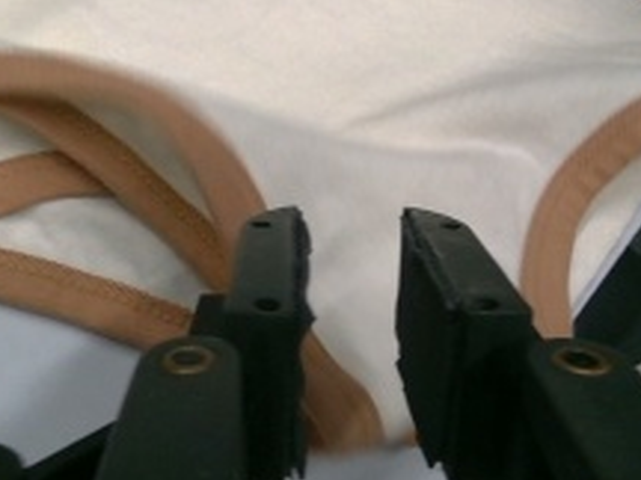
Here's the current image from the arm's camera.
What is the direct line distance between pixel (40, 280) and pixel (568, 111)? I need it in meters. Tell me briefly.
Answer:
Roughly 0.143 metres in a straight line.
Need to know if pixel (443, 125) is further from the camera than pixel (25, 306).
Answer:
yes
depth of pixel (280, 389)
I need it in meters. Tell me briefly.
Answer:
Roughly 0.076 metres from the viewpoint.
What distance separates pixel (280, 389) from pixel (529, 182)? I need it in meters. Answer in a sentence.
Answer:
I get 0.119 metres.
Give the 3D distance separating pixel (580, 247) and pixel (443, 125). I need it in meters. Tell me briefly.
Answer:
Approximately 0.049 metres.
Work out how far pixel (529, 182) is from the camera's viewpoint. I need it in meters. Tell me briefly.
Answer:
Depth: 0.173 metres.
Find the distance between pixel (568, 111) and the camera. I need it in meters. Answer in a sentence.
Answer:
It's about 0.180 metres away.
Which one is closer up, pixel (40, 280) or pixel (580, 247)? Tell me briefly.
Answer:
Going with pixel (40, 280).
